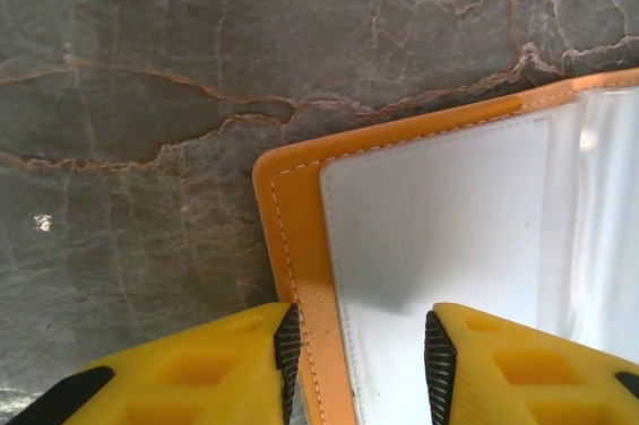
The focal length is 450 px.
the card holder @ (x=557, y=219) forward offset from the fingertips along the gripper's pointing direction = 22 mm
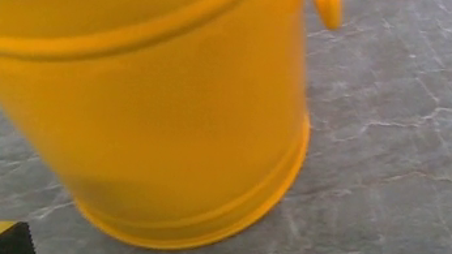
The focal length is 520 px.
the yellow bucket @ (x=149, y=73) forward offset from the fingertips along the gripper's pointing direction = 21 mm
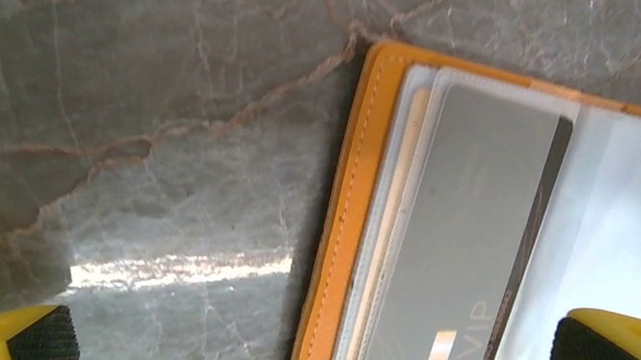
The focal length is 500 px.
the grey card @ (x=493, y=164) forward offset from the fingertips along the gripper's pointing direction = 55 mm
